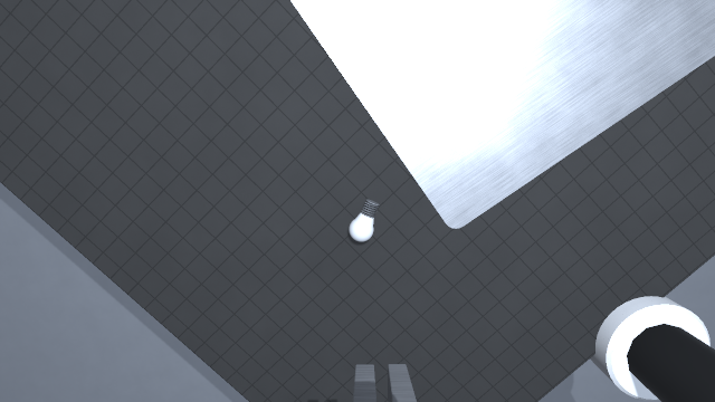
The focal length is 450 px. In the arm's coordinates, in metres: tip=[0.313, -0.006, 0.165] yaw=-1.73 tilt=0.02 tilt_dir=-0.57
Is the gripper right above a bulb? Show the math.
Bulb: at (363, 222)
Going straight down, the gripper lands at: (363, 223)
Offset right in the picture ≈ 0.000 m
Offset up in the picture ≈ 0.000 m
Picture right, in the arm's axes = (cos(yaw), sin(yaw)) = (cos(-1.73), sin(-1.73)) = (-0.159, -0.987)
Picture up, in the arm's axes = (-sin(yaw), cos(yaw)) = (0.987, -0.159)
Move = offset right × picture right + offset up × picture up = 0.000 × (-0.159, -0.987) + 0.000 × (0.987, -0.159) = (0.000, 0.000) m
Goal = tip + move = (0.313, -0.006) + (0.000, 0.000) = (0.313, -0.006) m
Distance to move = √(0.000² + 0.000²) = 0.000 m
Lined up (within 0.02 m)? 0.000 < 0.02, so yes
